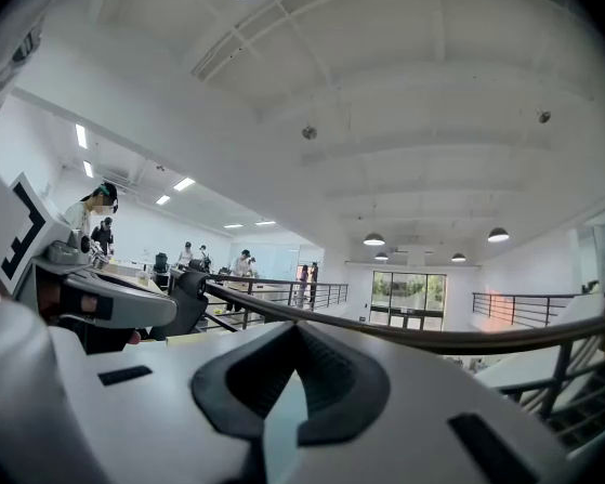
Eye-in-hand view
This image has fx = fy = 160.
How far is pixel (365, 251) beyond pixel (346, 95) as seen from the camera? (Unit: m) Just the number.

4.81

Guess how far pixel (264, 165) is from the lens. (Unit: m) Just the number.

2.68

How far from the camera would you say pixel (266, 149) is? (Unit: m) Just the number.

2.64

